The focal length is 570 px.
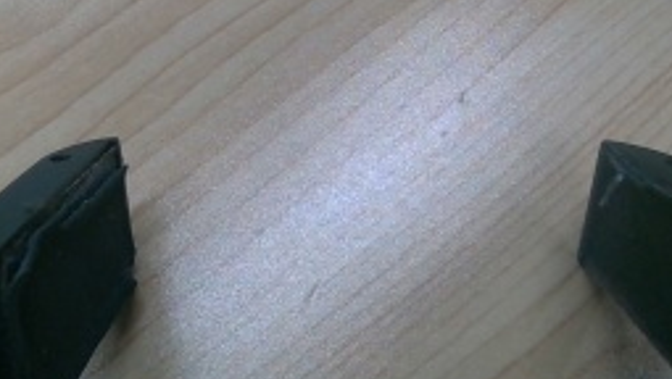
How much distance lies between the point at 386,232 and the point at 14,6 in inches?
3.73

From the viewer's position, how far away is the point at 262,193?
10.8 centimetres

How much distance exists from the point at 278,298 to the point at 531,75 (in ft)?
0.230

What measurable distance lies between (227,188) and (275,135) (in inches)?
0.56

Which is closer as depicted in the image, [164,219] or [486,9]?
[164,219]

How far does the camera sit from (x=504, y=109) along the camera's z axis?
11.7 centimetres

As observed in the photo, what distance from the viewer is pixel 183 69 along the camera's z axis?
0.118m

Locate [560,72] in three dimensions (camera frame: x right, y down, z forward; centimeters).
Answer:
(4.7, -2.5, 12.1)

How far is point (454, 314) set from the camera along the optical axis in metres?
0.100

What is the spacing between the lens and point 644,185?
0.240 ft

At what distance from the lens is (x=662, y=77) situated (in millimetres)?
122

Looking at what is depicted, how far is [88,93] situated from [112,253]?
45mm

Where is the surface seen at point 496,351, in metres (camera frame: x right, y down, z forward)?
(0.027, 0.027, 0.098)

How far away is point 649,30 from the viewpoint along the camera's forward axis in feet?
0.416

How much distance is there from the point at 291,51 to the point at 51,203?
2.55 inches

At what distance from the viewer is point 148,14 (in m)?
0.123

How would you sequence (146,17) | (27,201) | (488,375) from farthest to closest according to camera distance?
(146,17)
(488,375)
(27,201)

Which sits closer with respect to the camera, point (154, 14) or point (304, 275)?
point (304, 275)

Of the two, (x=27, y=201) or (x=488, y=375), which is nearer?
(x=27, y=201)

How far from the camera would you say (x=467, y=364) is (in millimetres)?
97

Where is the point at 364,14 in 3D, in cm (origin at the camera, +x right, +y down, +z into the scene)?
(0.6, -3.9, 12.5)

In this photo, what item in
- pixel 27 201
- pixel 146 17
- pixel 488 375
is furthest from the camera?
pixel 146 17

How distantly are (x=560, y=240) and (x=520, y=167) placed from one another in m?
0.016
